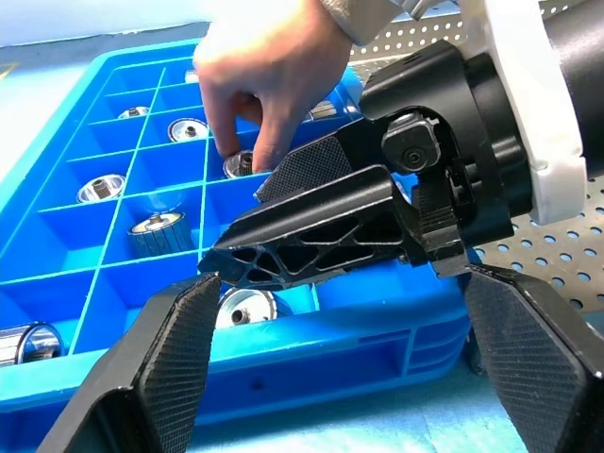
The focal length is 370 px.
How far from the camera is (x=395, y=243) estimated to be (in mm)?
96

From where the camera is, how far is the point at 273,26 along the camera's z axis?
175 millimetres

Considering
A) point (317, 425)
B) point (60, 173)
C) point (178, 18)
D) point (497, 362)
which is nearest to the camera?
point (497, 362)

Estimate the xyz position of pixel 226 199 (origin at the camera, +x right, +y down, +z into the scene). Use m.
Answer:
(-0.047, -0.018, 0.237)

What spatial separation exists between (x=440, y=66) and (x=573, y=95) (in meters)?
0.033

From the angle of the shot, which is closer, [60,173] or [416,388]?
[416,388]

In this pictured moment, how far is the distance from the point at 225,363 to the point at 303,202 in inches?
2.50

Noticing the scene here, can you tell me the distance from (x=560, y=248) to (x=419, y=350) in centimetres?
14.5

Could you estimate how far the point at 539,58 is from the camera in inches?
3.44

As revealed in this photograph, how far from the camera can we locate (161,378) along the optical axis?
2.65 inches

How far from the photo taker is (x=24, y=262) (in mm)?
199

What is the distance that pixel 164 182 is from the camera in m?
0.280

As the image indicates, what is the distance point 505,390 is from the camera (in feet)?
0.267

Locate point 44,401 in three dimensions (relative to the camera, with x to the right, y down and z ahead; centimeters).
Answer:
(-8.7, 5.9, 12.5)

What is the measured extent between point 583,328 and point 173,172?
0.264 meters

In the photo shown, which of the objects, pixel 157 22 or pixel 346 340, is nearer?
pixel 346 340

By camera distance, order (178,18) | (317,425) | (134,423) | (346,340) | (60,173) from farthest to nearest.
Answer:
(178,18), (60,173), (317,425), (346,340), (134,423)

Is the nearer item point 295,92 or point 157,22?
point 295,92

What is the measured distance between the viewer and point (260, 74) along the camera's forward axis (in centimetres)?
18.8

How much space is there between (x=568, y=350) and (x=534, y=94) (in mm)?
59

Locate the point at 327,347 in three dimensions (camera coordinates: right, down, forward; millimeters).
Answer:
(9, 42, 132)

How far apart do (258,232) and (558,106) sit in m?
0.081

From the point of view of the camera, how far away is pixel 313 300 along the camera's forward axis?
0.542 ft
